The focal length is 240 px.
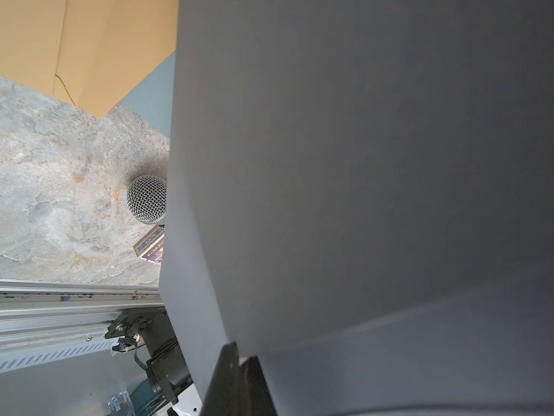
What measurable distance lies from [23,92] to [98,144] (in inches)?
2.37

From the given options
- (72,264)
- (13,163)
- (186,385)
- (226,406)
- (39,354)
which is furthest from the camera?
(186,385)

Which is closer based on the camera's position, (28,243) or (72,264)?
(28,243)

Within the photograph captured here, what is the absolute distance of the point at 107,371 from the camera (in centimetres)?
49.6

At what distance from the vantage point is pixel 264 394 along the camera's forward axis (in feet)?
0.211

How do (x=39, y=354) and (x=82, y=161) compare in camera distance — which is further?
(x=39, y=354)

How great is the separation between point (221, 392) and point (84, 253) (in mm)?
295

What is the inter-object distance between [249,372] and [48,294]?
0.369 metres

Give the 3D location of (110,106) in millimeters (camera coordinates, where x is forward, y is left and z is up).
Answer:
(179, 135, 77)

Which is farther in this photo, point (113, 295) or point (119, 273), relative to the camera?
point (113, 295)

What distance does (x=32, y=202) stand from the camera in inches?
7.30

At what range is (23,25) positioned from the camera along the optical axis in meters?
0.125

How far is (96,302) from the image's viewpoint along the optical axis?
33.7 centimetres

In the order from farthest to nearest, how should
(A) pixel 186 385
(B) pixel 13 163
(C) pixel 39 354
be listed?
1. (A) pixel 186 385
2. (C) pixel 39 354
3. (B) pixel 13 163

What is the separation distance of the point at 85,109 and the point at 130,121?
0.039 m

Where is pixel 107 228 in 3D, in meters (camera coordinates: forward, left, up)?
(0.261, 0.205, -0.023)

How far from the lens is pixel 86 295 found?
1.070ft

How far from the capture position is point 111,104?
179 millimetres

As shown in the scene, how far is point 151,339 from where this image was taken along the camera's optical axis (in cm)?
43.6

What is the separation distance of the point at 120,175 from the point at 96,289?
208mm

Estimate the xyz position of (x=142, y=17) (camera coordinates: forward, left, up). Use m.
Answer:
(0.166, 0.098, 0.129)

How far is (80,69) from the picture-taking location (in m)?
0.155

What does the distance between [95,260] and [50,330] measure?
138 mm
